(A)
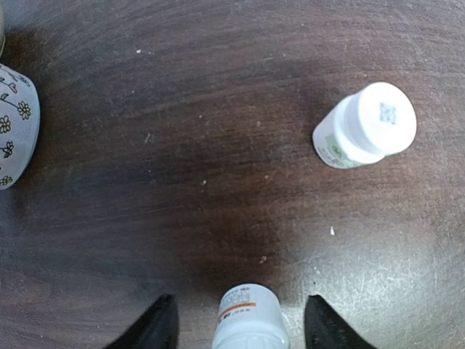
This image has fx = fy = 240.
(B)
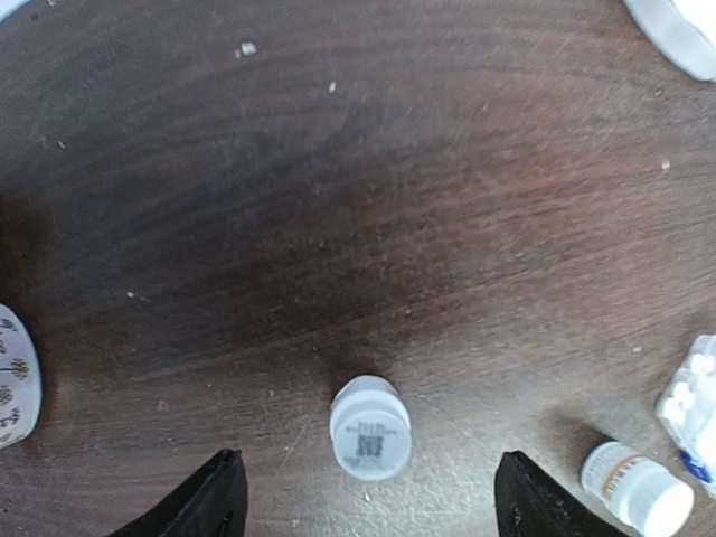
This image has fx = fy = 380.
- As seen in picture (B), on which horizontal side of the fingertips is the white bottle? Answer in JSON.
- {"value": "right"}
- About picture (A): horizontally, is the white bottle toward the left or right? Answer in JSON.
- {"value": "right"}
